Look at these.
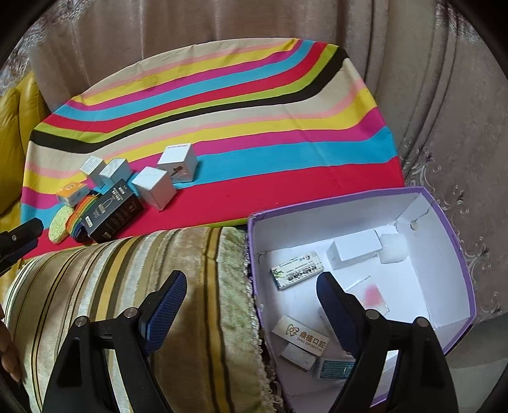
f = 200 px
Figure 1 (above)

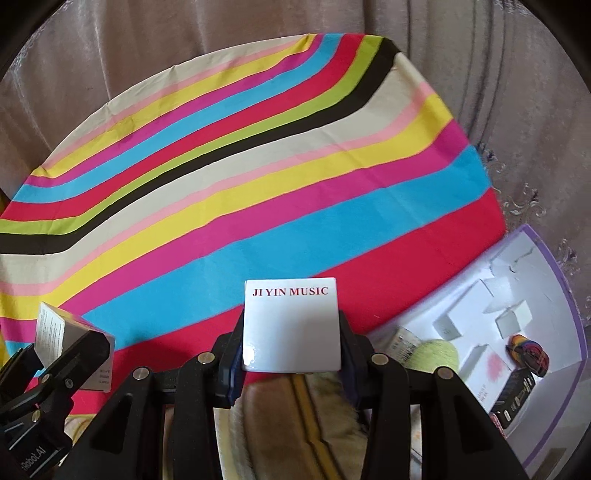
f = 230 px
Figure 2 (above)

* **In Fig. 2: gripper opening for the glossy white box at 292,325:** 4 centimetres.
